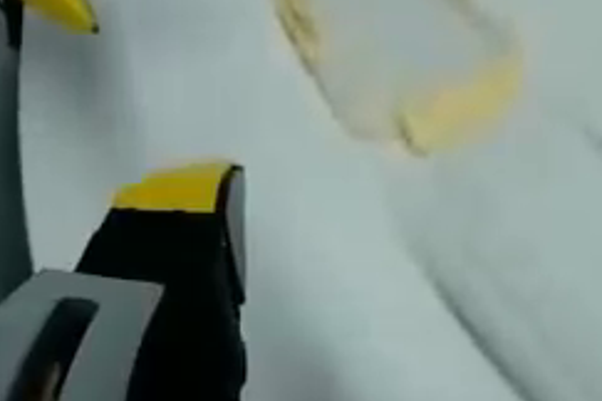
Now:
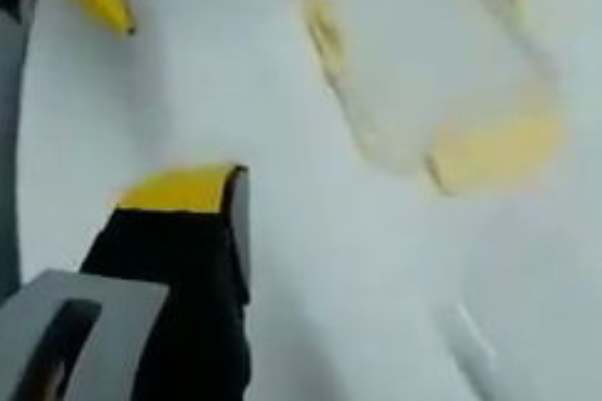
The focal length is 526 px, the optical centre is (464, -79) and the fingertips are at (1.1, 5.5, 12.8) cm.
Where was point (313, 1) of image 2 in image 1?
out of view
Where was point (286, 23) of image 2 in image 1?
[259, 18]
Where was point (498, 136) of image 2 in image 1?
[463, 101]
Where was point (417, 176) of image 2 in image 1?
[393, 142]
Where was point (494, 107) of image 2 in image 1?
[457, 77]
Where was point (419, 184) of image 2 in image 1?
[395, 148]
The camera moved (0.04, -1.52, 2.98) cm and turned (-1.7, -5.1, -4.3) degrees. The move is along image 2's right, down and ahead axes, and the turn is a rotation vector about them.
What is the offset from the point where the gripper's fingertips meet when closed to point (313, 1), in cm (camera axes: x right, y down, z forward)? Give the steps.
In image 1: out of view, so can't triangulate
Estimated depth ≈ 29.8 cm
Right of the camera ≈ -8.9 cm
Down from the camera ≈ 4.7 cm
Offset = (right, down, depth) − fingertips = (-8.9, 4.7, 29.8) − (1.1, 5.5, 12.8) = (-10.0, -0.8, 17.0) cm
Between the fingers? no
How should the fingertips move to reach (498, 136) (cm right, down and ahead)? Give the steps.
In image 1: (463, 101)
Lens distortion: too large to triangulate
Estimated depth ≈ 23.1 cm
Right of the camera ≈ 1.6 cm
Down from the camera ≈ 10.1 cm
Offset = (right, down, depth) − fingertips = (1.6, 10.1, 23.1) − (1.1, 5.5, 12.8) = (0.5, 4.6, 10.3) cm
Between the fingers? no
